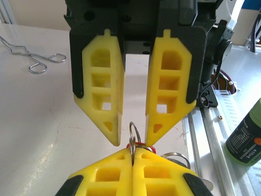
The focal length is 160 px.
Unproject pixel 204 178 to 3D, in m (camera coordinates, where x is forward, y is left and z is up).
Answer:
(0.235, -0.109, -0.119)

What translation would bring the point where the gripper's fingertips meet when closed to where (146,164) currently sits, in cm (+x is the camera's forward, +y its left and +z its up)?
(-2.1, -0.5, 0.5)

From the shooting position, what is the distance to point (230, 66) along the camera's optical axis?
19.41 inches

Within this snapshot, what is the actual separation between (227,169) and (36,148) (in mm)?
302

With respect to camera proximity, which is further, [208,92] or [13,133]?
[208,92]

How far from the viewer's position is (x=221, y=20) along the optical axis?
29.4 centimetres

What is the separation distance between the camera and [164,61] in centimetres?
8.7

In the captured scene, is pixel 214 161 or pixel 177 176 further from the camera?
pixel 214 161

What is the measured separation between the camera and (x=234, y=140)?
0.799 feet

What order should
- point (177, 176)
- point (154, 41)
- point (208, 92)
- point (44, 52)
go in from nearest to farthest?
point (177, 176), point (154, 41), point (208, 92), point (44, 52)

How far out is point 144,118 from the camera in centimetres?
31.4

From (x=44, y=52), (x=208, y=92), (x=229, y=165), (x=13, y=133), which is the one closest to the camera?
(x=229, y=165)

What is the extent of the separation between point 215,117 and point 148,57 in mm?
268

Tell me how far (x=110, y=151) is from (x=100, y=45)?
8.25 inches

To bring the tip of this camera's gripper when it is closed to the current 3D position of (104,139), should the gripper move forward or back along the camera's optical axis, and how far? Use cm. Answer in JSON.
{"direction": "forward", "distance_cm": 18.1}

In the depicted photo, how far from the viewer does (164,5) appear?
0.256ft

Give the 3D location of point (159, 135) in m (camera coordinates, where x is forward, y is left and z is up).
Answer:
(0.091, -0.016, -0.021)

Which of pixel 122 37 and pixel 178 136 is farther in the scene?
pixel 178 136

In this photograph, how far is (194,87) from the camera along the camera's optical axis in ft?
0.277

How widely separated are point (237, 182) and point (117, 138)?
9.38 inches

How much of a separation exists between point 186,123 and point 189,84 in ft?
0.809

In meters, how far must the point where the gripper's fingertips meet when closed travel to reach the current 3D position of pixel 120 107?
0.030

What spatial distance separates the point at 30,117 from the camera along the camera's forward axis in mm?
298

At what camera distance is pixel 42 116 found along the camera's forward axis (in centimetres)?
30.2

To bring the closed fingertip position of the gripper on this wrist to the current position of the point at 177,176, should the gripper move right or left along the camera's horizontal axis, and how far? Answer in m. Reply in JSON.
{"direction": "right", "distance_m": 0.017}

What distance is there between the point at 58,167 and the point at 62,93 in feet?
0.558

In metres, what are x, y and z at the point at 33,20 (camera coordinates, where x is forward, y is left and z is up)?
(0.703, 0.432, 0.343)
